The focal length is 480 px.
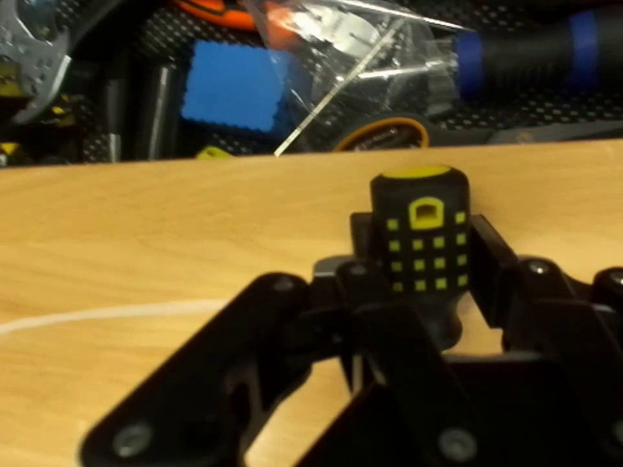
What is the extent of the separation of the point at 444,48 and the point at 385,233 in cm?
16.5

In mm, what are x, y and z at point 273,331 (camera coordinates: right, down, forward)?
(-8, 22, 107)

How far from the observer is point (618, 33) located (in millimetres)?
231

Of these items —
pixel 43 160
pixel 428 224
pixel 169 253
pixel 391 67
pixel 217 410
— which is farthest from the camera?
pixel 43 160

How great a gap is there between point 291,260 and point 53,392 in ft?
0.38

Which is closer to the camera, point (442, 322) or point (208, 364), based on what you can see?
point (208, 364)

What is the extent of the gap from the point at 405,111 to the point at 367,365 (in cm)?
21.5

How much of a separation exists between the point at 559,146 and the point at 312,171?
0.09 metres

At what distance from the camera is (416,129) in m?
0.27

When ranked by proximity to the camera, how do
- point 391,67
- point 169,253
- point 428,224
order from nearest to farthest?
point 428,224
point 169,253
point 391,67

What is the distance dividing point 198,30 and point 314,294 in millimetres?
252

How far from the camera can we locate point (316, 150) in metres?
0.29

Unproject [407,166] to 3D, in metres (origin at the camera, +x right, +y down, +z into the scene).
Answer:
(0.035, -0.025, 0.173)

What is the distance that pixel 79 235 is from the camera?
0.681 ft

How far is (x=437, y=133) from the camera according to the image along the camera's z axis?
0.27 m

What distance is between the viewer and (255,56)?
28.0 cm

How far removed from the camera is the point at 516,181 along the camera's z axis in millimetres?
163

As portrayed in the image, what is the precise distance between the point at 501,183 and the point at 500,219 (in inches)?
0.50

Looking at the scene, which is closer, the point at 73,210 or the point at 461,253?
the point at 461,253

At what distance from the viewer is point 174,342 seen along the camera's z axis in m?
0.19

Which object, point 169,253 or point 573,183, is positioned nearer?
point 573,183

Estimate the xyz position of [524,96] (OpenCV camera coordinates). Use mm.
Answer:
(124, -80, 269)

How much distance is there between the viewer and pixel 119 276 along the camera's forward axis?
0.662ft
